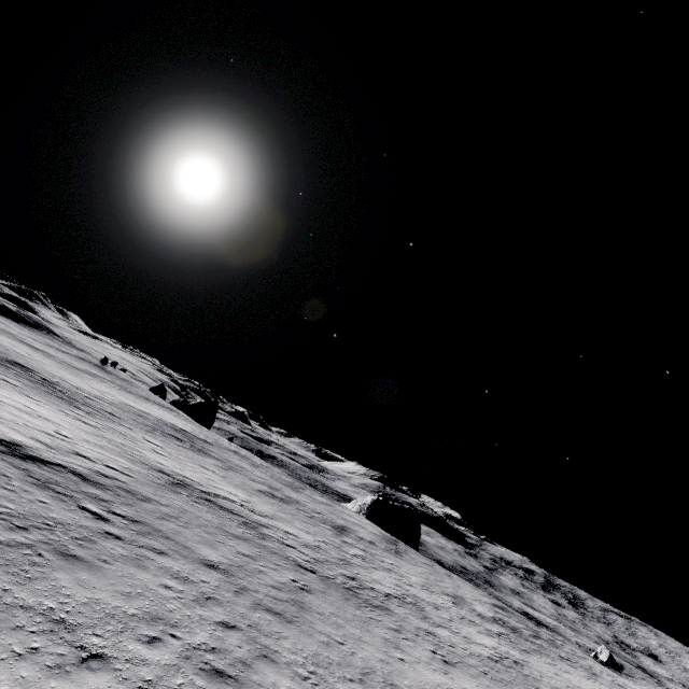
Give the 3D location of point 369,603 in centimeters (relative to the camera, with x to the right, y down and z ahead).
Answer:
(118, 1211, 1611)

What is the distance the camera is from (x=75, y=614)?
613 centimetres

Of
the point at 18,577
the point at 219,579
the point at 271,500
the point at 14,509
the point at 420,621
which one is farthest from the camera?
the point at 271,500

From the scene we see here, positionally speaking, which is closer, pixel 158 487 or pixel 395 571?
pixel 158 487

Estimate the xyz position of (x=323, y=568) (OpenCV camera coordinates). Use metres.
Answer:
(-1.08, 11.51, 17.67)

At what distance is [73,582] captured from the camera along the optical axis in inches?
271

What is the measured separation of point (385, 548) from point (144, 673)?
3592cm

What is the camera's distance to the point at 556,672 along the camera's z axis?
2156 cm

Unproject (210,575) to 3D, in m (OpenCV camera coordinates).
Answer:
(-4.05, 6.98, 10.41)

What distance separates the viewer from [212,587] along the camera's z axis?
9.78 m

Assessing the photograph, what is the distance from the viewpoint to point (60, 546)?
786 cm

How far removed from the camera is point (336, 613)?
1281 cm

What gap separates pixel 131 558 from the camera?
899cm

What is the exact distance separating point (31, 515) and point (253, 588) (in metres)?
6.57

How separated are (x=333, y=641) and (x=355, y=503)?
58371 millimetres

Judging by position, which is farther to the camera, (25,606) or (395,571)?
(395,571)

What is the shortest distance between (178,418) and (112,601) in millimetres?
52678

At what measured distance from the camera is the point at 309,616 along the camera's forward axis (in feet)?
37.1

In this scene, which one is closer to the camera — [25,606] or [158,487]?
[25,606]

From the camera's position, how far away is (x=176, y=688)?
5.71 metres

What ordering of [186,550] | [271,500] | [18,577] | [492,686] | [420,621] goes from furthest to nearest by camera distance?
1. [271,500]
2. [420,621]
3. [492,686]
4. [186,550]
5. [18,577]

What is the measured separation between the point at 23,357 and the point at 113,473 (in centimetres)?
2826

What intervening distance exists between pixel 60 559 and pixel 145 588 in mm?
1918
